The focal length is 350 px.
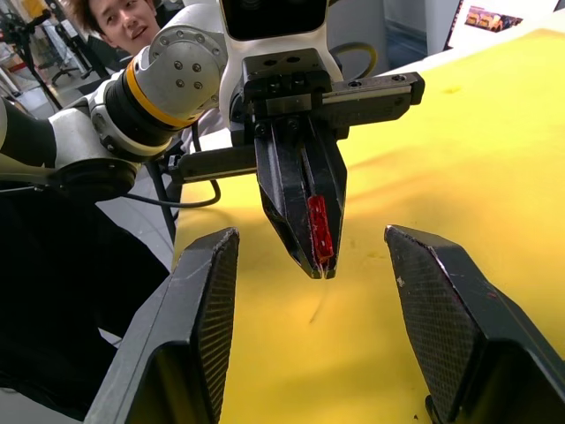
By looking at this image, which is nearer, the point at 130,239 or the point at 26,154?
the point at 26,154

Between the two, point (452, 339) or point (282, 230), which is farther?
point (282, 230)

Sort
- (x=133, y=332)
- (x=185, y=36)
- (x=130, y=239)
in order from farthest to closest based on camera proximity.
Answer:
(x=130, y=239)
(x=185, y=36)
(x=133, y=332)

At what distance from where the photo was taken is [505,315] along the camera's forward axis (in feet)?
0.200

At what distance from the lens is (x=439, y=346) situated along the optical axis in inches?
2.79

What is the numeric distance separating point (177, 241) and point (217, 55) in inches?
7.06

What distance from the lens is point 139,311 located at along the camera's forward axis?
0.065 meters

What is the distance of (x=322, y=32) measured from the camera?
0.493ft

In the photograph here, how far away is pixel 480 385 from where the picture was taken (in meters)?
0.061

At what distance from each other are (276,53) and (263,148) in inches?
1.81

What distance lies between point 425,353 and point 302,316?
169 millimetres

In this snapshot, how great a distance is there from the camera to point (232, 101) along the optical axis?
16.1 cm

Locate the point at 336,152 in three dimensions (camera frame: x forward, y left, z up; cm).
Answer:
(13.6, -2.1, 2.2)

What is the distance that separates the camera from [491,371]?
0.195ft

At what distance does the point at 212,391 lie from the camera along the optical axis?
0.220 ft

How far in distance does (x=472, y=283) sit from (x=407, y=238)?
2.4 cm

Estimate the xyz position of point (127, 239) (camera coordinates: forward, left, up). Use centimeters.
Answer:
(83.4, 38.0, -7.3)

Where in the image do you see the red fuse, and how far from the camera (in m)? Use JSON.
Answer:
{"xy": [318, 229], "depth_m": 0.108}
